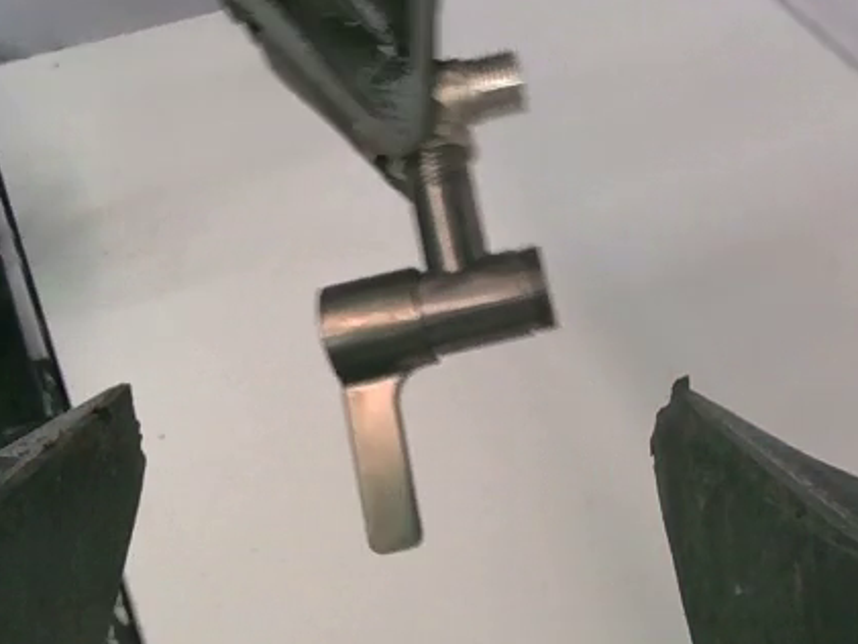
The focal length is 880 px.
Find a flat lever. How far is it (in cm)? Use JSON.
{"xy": [388, 471], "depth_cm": 24.7}
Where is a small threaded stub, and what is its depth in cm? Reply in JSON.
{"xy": [479, 86], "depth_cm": 25.7}
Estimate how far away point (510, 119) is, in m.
0.696
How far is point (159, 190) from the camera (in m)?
0.632
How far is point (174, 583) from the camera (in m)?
0.472
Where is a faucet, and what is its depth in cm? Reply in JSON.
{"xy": [435, 312], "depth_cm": 24.2}
